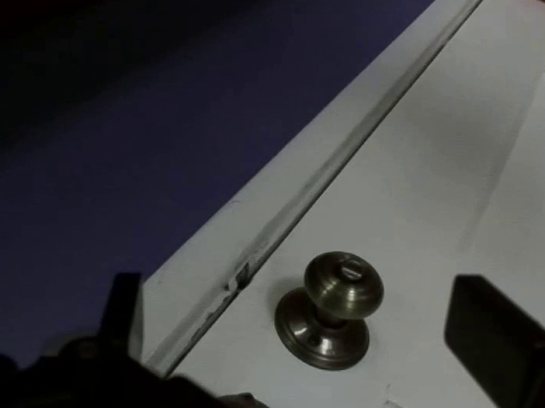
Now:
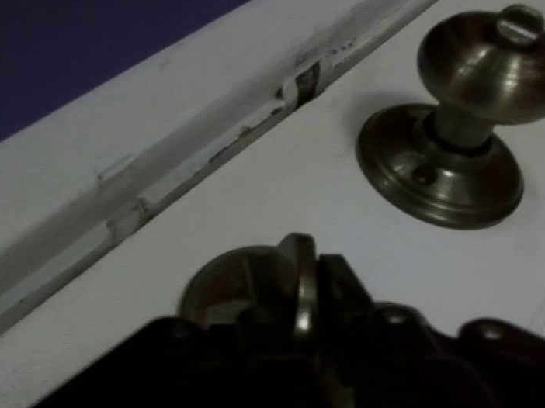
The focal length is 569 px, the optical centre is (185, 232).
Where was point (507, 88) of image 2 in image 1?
[348, 306]
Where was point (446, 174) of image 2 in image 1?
[325, 339]
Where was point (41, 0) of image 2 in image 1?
[70, 227]
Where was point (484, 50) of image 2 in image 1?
[334, 281]
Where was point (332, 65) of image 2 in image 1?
[256, 260]
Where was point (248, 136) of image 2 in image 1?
[211, 317]
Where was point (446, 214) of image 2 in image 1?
[325, 363]
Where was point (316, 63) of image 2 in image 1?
[246, 264]
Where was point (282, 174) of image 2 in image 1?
[233, 344]
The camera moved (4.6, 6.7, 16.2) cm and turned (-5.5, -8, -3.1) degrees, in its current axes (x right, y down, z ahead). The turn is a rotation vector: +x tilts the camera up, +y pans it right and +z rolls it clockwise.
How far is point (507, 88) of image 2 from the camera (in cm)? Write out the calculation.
Same point in image 1: (348, 306)
Lens distortion: small
Without the rotation = (348, 306) rotated by (5.5, 8, 3.1) degrees = (433, 265)
Disparity in y = 265 - 88 = 177 px
Pixels from centre = 265 - 232 = 33 px
Depth = (focal length · move down - pixels from centre · move ahead) / disparity = (569 · 6.7 - 33 · 16.2) / 177 = (3812.3 - 534.6) / 177 = 3277.7 / 177 = 18.5 cm
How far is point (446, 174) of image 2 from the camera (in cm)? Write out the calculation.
Same point in image 1: (325, 339)
Lens distortion: small
Without the rotation = (325, 339) rotated by (5.5, 8, 3.1) degrees = (405, 297)
Disparity in y = 297 - 174 = 123 px
Pixels from centre = 297 - 232 = 65 px
Depth = (focal length · move down - pixels from centre · move ahead) / disparity = (569 · 6.7 - 65 · 16.2) / 123 = (3812.3 - 1053) / 123 = 2759.3 / 123 = 22.4 cm
